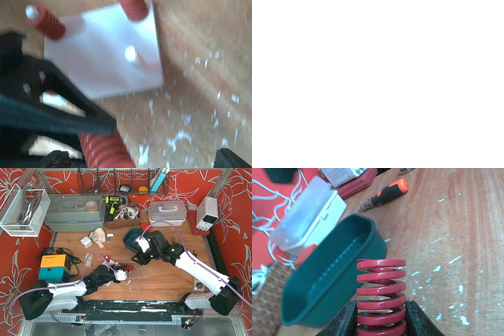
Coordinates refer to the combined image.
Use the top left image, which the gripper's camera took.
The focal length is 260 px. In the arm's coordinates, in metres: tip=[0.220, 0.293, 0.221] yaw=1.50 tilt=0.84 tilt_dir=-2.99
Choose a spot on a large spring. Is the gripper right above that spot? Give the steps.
Large spring: pixel (105, 159)
Spot straight below the gripper: (188, 163)
Offset right in the image ≈ -0.039 m
Offset up in the image ≈ 0.002 m
Image right, in the arm's axes = (cos(yaw), sin(yaw)) = (cos(1.50), sin(1.50)) = (0.071, 0.997)
Image up, in the arm's axes = (-sin(yaw), cos(yaw)) = (-0.997, 0.071)
Move = offset right · image right + offset up · image up = -0.039 · (0.071, 0.997) + 0.002 · (-0.997, 0.071) = (-0.005, -0.039) m
New position = tip + move = (0.220, 0.293) + (-0.005, -0.039) = (0.215, 0.254) m
Length of the move = √((-0.005)² + (-0.039)²) = 0.039 m
Lined up (within 0.02 m)? 0.039 ≥ 0.02, so no
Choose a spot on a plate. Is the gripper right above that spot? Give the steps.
Plate: pixel (104, 53)
Spot straight below the gripper: (188, 163)
Offset right in the image ≈ -0.099 m
Offset up in the image ≈ 0.135 m
Image right, in the arm's axes = (cos(yaw), sin(yaw)) = (cos(1.50), sin(1.50)) = (0.071, 0.997)
Image up, in the arm's axes = (-sin(yaw), cos(yaw)) = (-0.997, 0.071)
Move = offset right · image right + offset up · image up = -0.099 · (0.071, 0.997) + 0.135 · (-0.997, 0.071) = (-0.142, -0.089) m
New position = tip + move = (0.220, 0.293) + (-0.142, -0.089) = (0.078, 0.204) m
Length of the move = √((-0.142)² + (-0.089)²) = 0.168 m
Lined up (within 0.02 m)? 0.168 ≥ 0.02, so no
